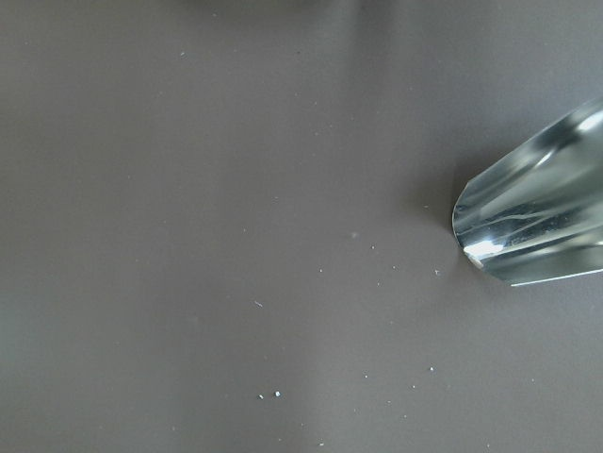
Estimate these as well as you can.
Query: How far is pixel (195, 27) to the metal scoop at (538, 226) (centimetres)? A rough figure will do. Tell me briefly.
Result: About 25 cm, straight-line.
